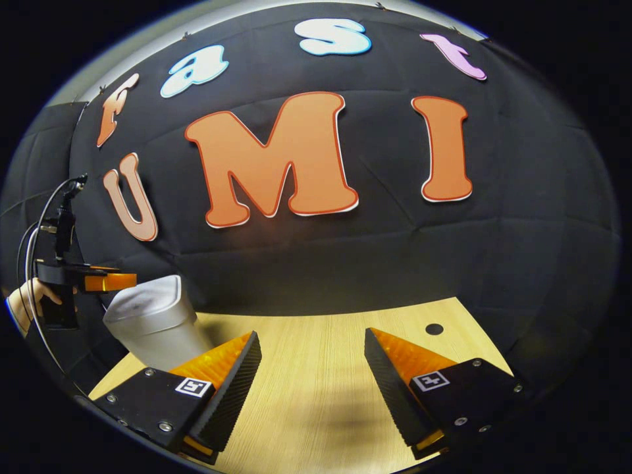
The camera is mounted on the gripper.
[INFO] the spot at (205, 364) camera depth (mm): 86
[INFO] which farther the desktop located at (310, 394) or the garbage bin located at (155, 326): desktop
[INFO] the spot at (429, 116) depth (mm): 368
[INFO] the spot at (411, 170) camera range (mm): 434
[INFO] the spot at (289, 179) depth from viewpoint (mm): 452
[INFO] distance between the spot at (411, 170) and the garbage bin located at (155, 326) (mm): 664
[INFO] the spot at (454, 140) rearward offset from the spot at (444, 360) (mm): 305
[INFO] the spot at (303, 384) distance from lens (mm): 425
